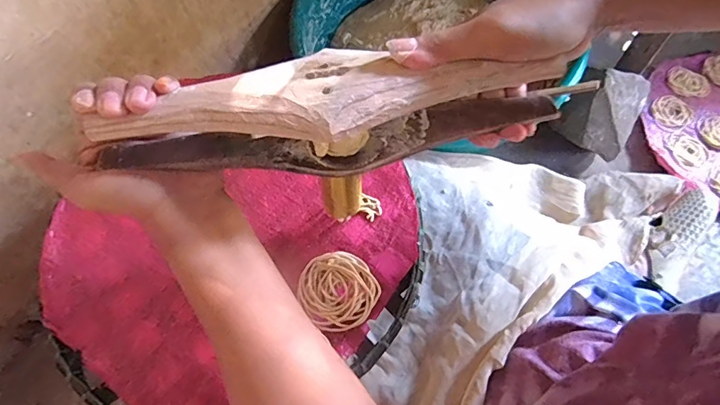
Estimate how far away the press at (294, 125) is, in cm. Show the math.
Edges: (81, 118), (556, 118)
Real size ~ 34.5 cm
Size in the image = 556 - 81 = 475 px
Focal length ~ 450 px
Distance = focal length * real size / size in the image = 450 * 34.5 / 475 = 32.7 cm
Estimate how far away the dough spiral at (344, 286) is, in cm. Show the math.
Edges: (296, 291), (381, 291)
Real size ~ 7.5 cm
Size in the image = 381 - 296 = 85 px
Distance = focal length * real size / size in the image = 450 * 7.5 / 85 = 39.7 cm
